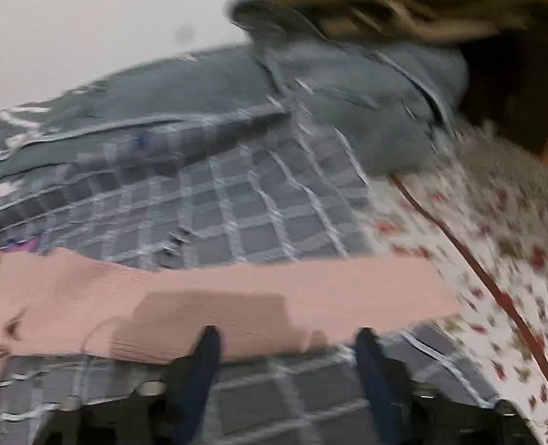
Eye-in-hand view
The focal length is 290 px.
Question: Point to the floral sheet.
Answer: (x=494, y=239)

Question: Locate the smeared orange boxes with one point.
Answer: No smeared orange boxes visible.

Question: how far is it the quilt at pixel (x=273, y=220) to the surface at (x=419, y=226)
Report lengths in inches. Leave out the unit.
Answer: 6.0

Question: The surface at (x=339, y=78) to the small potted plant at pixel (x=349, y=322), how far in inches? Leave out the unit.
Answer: Not in view.

